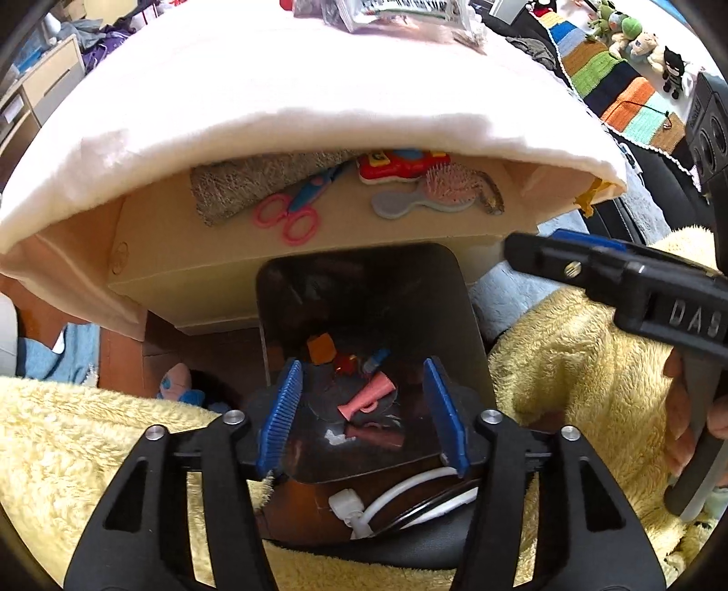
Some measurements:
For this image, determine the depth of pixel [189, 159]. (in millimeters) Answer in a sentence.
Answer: Pixel [189, 159] sits 95 mm from the camera.
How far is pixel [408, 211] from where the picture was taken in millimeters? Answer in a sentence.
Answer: The depth of pixel [408, 211] is 271 mm.
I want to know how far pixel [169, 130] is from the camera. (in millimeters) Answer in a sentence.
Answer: Pixel [169, 130] is at a depth of 84 mm.
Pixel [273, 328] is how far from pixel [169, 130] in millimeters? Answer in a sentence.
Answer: Pixel [169, 130] and pixel [273, 328] sit about 176 mm from each other.
